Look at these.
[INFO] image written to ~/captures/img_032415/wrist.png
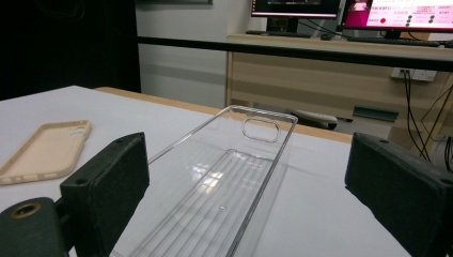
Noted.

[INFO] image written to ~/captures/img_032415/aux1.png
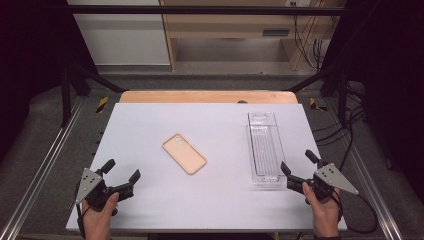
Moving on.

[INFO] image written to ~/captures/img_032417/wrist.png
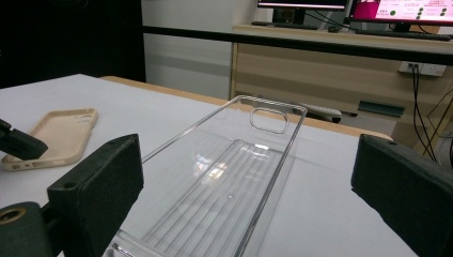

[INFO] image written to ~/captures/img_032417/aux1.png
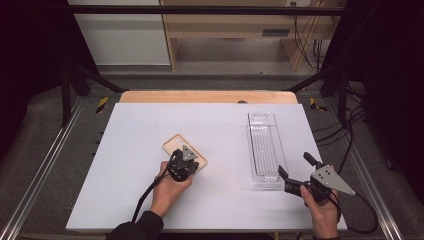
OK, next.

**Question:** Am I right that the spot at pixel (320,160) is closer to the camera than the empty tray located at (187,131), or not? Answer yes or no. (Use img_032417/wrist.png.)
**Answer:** no

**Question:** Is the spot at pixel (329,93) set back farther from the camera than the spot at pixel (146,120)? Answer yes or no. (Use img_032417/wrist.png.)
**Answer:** yes

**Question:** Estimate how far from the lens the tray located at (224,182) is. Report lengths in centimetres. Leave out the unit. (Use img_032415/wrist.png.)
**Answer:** 29.1

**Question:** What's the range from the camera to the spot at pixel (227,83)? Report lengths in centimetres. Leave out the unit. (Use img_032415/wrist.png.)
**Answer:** 160.7

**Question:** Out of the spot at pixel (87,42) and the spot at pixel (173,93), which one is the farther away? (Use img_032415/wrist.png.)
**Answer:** spot at pixel (173,93)

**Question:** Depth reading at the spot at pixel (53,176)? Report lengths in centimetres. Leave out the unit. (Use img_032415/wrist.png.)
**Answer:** 28.3

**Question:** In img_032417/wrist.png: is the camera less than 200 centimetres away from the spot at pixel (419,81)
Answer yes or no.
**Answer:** yes

